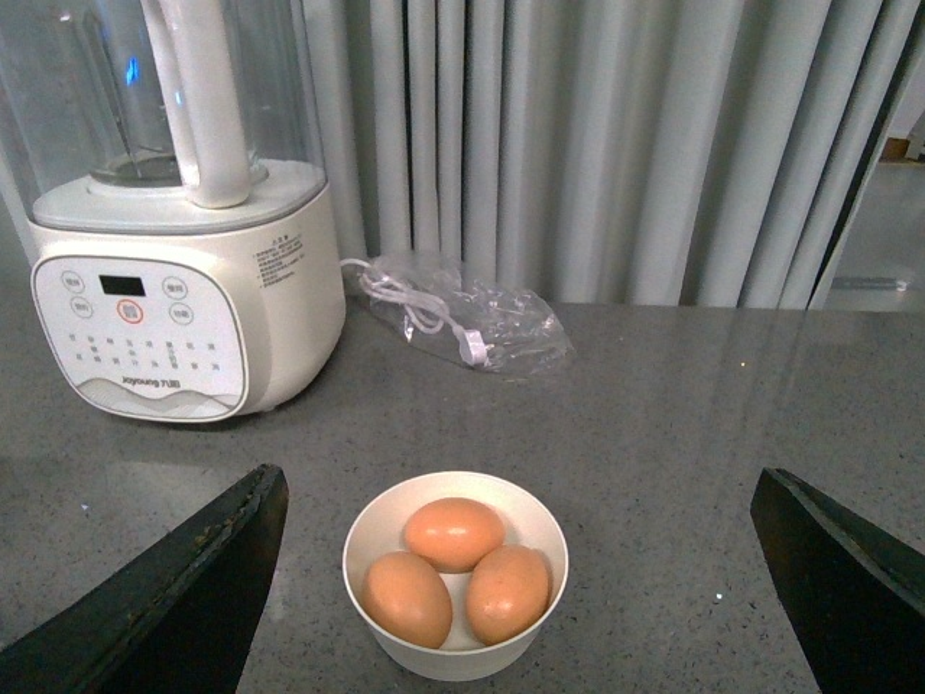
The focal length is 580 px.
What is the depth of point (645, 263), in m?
0.672
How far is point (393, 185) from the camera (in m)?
0.614
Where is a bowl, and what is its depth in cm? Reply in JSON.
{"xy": [460, 661], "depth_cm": 26.0}
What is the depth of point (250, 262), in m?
0.386
